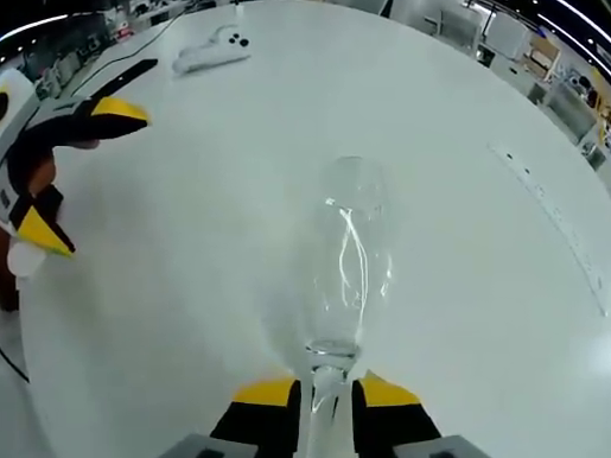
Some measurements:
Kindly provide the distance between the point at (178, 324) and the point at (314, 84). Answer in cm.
approximately 32.2 centimetres
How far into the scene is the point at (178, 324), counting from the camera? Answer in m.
approximately 0.139 metres
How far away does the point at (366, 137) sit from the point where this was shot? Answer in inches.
approximately 9.6 inches
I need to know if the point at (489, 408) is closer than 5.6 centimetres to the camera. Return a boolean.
false
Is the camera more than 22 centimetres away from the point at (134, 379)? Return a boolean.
false
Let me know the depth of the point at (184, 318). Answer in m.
approximately 0.141 metres
